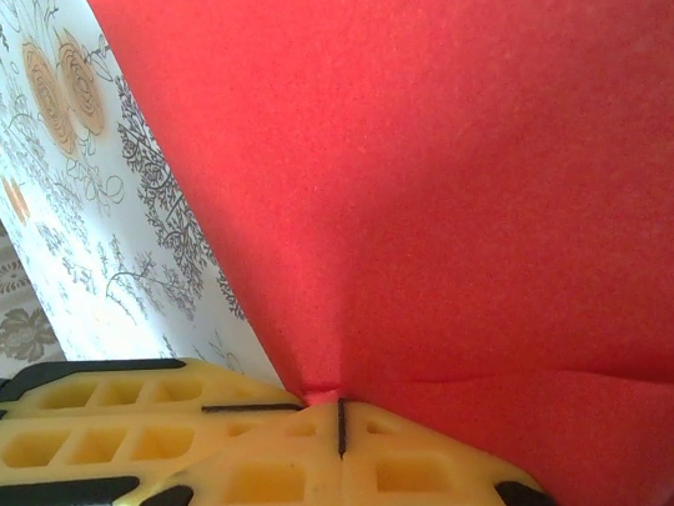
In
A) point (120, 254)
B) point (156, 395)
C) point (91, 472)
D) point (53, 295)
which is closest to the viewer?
point (91, 472)

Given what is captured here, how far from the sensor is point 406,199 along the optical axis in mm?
61

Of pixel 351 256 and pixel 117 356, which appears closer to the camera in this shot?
pixel 351 256

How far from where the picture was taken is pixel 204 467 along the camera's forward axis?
0.223ft

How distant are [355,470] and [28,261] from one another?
0.45 metres

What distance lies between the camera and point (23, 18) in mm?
154

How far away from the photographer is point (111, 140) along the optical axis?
13.6 cm

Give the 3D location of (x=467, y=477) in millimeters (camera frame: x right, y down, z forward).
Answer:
(17, 30, 65)

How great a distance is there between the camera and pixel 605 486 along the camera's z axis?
54mm

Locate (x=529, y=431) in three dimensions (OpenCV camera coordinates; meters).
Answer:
(0.024, 0.022, 0.061)

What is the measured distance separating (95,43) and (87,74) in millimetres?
15

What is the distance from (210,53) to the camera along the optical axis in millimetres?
80

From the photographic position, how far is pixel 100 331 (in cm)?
28.2

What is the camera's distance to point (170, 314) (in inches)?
6.35

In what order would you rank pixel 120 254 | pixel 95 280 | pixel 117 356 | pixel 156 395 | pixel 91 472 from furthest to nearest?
pixel 117 356
pixel 95 280
pixel 120 254
pixel 156 395
pixel 91 472

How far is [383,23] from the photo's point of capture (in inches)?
2.07

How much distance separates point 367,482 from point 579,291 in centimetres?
3.6

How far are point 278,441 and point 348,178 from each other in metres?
0.04

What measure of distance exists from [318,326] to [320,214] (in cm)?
2.4

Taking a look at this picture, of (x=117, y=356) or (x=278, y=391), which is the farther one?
(x=117, y=356)

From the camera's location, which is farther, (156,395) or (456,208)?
(156,395)

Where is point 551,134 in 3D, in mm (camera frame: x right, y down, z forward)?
(20, -11, 44)

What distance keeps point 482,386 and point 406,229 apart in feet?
0.08
